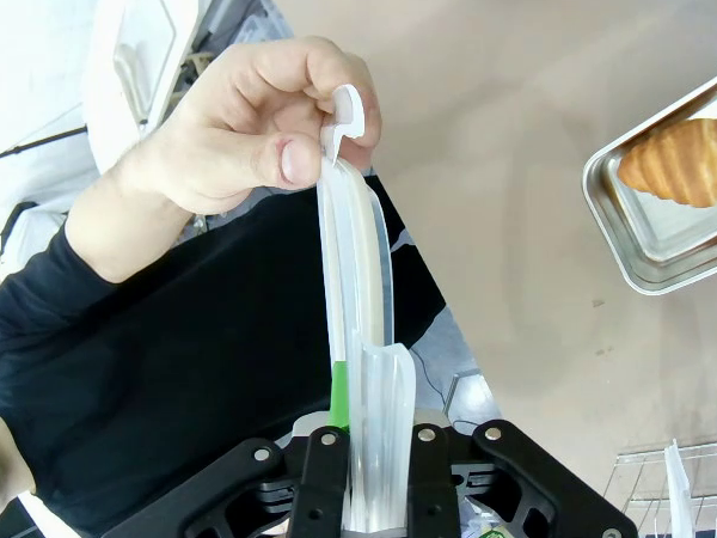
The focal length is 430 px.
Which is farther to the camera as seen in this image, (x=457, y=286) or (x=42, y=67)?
(x=42, y=67)

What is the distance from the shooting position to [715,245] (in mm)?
285

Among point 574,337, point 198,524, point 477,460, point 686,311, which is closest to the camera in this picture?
point 198,524

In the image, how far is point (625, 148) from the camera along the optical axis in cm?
30.7

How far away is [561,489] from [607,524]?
0.015 m

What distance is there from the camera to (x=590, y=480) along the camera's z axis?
0.468 meters

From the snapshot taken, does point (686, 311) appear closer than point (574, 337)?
Yes

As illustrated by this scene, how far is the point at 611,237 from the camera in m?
0.324

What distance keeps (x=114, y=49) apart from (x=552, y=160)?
1194 mm

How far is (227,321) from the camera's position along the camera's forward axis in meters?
0.514

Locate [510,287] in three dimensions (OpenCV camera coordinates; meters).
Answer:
(0.168, 0.020, 0.458)

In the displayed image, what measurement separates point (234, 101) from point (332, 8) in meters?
0.371

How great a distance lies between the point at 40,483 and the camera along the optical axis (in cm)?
36.7

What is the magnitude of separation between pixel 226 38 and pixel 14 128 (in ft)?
4.442

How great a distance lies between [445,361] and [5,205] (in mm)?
2940

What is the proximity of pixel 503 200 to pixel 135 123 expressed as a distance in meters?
0.975

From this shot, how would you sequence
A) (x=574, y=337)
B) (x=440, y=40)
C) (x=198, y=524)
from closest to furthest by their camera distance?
(x=198, y=524) → (x=440, y=40) → (x=574, y=337)

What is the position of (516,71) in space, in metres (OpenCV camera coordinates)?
(0.148, -0.184, 0.357)

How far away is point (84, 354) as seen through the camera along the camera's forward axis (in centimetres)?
42.0

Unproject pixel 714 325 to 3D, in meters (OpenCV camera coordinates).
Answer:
(0.333, 0.054, 0.305)

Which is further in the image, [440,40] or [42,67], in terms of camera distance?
[42,67]

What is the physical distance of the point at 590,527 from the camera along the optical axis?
66mm

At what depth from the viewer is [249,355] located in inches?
20.31
